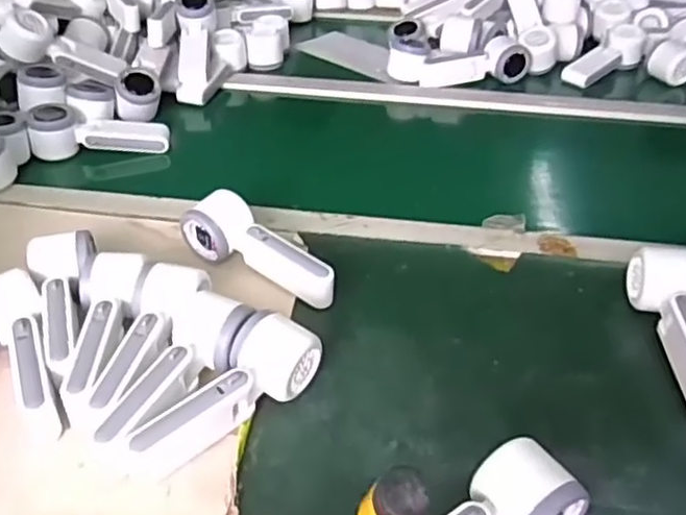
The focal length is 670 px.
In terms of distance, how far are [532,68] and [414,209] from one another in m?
0.881

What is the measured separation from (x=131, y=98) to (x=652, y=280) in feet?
2.136

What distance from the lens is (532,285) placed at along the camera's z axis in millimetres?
659

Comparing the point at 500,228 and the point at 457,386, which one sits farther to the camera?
the point at 500,228

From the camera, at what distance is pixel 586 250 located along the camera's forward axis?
0.697m

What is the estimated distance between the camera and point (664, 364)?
1.930 ft

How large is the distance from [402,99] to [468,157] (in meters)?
0.825

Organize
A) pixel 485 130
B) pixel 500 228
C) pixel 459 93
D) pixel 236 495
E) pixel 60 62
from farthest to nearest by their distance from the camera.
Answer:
1. pixel 485 130
2. pixel 459 93
3. pixel 60 62
4. pixel 500 228
5. pixel 236 495

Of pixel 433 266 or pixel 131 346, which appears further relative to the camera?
pixel 433 266

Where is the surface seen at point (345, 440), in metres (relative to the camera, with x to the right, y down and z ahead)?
(0.002, 0.140, 0.523)

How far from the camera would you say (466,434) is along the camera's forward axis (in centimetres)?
52.4

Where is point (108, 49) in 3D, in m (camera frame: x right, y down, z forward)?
(-0.352, -0.313, 0.992)

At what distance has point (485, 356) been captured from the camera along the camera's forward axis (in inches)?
23.08

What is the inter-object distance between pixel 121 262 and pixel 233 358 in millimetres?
139

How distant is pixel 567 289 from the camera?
0.659 metres

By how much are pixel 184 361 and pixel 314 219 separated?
0.270m

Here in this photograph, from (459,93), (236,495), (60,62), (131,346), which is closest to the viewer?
(236,495)

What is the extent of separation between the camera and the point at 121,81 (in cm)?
87.3

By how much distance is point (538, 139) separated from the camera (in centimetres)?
206.9

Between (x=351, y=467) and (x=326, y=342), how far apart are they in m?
0.125

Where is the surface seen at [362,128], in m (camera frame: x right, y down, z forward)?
(0.051, -0.347, 1.809)

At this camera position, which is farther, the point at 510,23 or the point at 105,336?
the point at 510,23

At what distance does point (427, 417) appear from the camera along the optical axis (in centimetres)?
53.9
